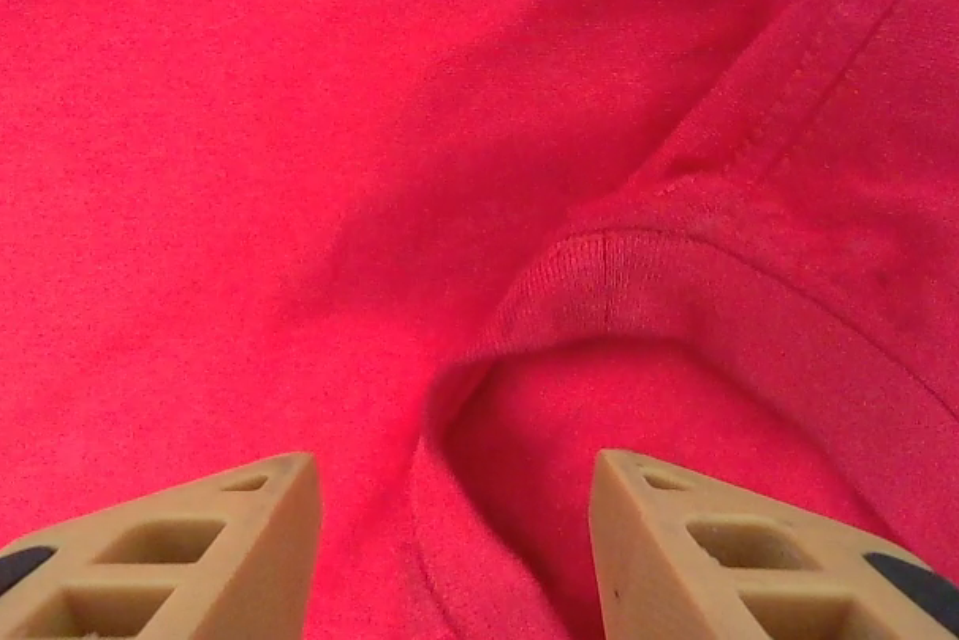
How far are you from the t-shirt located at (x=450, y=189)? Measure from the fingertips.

6.0 centimeters.

